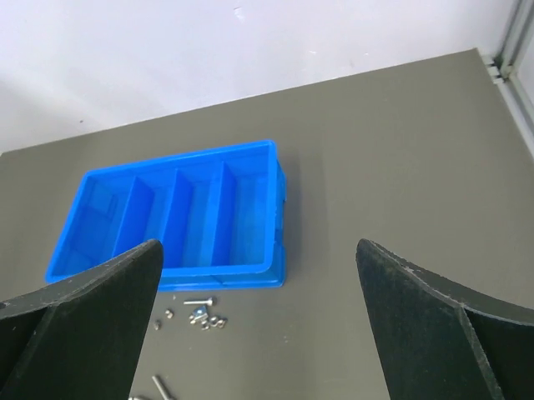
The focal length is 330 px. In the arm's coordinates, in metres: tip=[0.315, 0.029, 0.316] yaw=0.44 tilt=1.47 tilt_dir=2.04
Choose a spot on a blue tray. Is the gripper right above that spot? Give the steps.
Blue tray: pixel (225, 222)
Where the gripper would land: (334, 354)
Offset right in the image: about -0.139 m
Offset up in the image: about 0.185 m
Image right, in the arm's axes = (cos(yaw), sin(yaw)) = (cos(0.44), sin(0.44)) = (0.905, 0.426)
Image up, in the arm's axes = (-sin(yaw), cos(yaw)) = (-0.426, 0.905)
Move = offset right * image right + offset up * image up = -0.139 * (0.905, 0.426) + 0.185 * (-0.426, 0.905) = (-0.205, 0.108) m
Target = tip + move = (0.315, 0.029) + (-0.205, 0.108) = (0.110, 0.137) m
Distance to move = sqrt((-0.205)^2 + 0.108^2) = 0.232 m
Lined up (within 0.02 m)? 0.232 >= 0.02, so no
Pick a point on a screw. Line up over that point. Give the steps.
Screw: pixel (209, 302)
Where the gripper would land: (334, 354)
Offset right in the image: about -0.169 m
Offset up in the image: about 0.075 m
Image right, in the arm's axes = (cos(yaw), sin(yaw)) = (cos(0.44), sin(0.44)) = (0.905, 0.426)
Image up, in the arm's axes = (-sin(yaw), cos(yaw)) = (-0.426, 0.905)
Move = offset right * image right + offset up * image up = -0.169 * (0.905, 0.426) + 0.075 * (-0.426, 0.905) = (-0.185, -0.004) m
Target = tip + move = (0.315, 0.029) + (-0.185, -0.004) = (0.130, 0.025) m
Distance to move = sqrt((-0.185)^2 + (-0.004)^2) = 0.185 m
Lined up before moving (within 0.02 m)? 0.185 >= 0.02, so no
